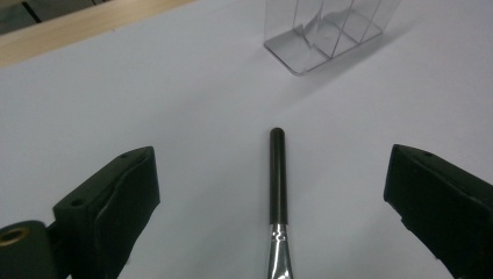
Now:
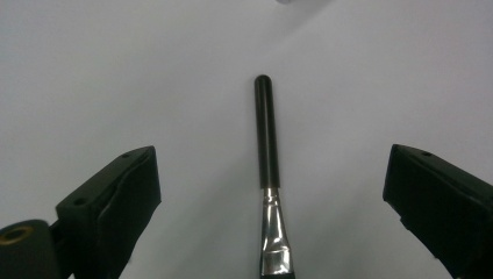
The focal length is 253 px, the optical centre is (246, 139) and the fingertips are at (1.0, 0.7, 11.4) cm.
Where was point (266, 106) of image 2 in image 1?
[279, 152]
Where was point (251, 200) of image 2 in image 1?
[260, 236]
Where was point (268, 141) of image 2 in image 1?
[279, 182]
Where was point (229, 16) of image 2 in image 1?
[252, 82]
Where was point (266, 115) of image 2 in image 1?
[279, 160]
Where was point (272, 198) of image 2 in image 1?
[281, 233]
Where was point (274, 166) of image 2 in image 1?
[284, 204]
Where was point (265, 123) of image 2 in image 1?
[278, 167]
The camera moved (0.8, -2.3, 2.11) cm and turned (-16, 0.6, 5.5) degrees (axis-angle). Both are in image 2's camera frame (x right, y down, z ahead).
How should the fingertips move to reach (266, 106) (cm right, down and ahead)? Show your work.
In image 1: (279, 152)
Lens distortion: small
With the camera's turn undone = (279, 152) rotated by (16, -0.6, -5.5) degrees = (275, 77)
Parallax in y = 77 - 106 = -29 px
Pixels from centre = 77 - 139 = -62 px
Depth = (focal length * move down - pixels from centre * move ahead) / parallax = (253 * (-2.3) - (-62) * 2.11) / (-29) = (-581.9 - (-130.82)) / (-29) = -451.08 / (-29) = 15.6 cm
Right of the camera = (x - centre x) * depth / focal length = (266 - 246) * 15.6 / 253 = 1.2 cm
Down from the camera = (y - centre y) * depth / focal length = (106 - 139) * 15.6 / 253 = -2.0 cm
Offset = (right, down, depth) - fingertips = (1.2, -2.0, 15.6) - (1.0, 0.7, 11.4) = (0.2, -2.7, 4.2) cm
Between the fingers? no
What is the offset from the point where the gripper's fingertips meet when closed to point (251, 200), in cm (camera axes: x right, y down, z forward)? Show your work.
In image 1: (260, 236)
Lens distortion: small
With the camera's turn undone = (260, 236) rotated by (16, -0.6, -5.5) degrees = (262, 160)
Parallax in y = 160 - 200 = -40 px
Pixels from centre = 160 - 139 = 21 px
Depth = (focal length * move down - pixels from centre * move ahead) / parallax = (253 * (-2.3) - 21 * 2.11) / (-40) = (-581.9 - 44.31) / (-40) = -626.21 / (-40) = 15.7 cm
Right of the camera = (x - centre x) * depth / focal length = (251 - 246) * 15.7 / 253 = 0.3 cm
Down from the camera = (y - centre y) * depth / focal length = (200 - 139) * 15.7 / 253 = 3.8 cm
Offset = (right, down, depth) - fingertips = (0.3, 3.8, 15.7) - (1.0, 0.7, 11.4) = (-0.7, 3.1, 4.3) cm
Between the fingers? no
